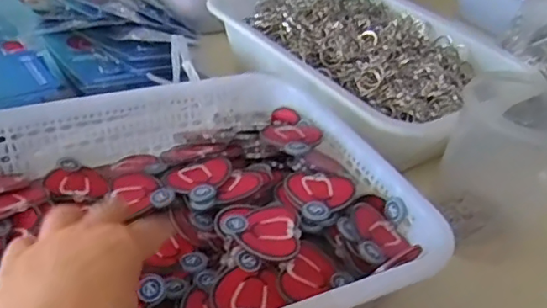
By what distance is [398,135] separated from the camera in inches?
20.45

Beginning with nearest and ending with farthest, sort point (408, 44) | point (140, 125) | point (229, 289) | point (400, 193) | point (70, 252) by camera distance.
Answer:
point (70, 252) → point (229, 289) → point (400, 193) → point (140, 125) → point (408, 44)

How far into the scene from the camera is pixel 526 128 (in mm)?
497

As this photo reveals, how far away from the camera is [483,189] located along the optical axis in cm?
54.5

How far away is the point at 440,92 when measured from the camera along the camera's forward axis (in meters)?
0.608

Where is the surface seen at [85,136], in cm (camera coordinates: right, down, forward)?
(-15.7, -1.4, 48.3)

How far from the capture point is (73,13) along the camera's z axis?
0.675 metres

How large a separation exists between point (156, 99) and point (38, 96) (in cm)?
12.2

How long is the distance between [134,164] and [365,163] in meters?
0.190

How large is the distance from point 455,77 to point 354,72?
0.109 m

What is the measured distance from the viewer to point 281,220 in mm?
398

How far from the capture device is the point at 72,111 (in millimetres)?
472

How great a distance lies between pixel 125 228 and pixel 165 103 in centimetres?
23.7

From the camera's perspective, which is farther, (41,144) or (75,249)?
(41,144)

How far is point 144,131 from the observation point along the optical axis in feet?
1.673

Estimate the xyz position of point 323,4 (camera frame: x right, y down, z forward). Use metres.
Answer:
(0.058, -0.174, 0.707)

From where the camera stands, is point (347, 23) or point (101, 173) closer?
point (101, 173)

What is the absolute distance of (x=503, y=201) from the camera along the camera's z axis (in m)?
0.536

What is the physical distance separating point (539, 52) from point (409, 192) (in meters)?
0.334

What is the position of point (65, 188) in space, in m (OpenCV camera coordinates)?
(-0.157, 0.026, 0.433)

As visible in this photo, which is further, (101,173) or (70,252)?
(101,173)

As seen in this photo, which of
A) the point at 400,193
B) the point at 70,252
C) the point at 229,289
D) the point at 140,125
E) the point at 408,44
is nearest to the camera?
the point at 70,252

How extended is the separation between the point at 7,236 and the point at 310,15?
43.4cm
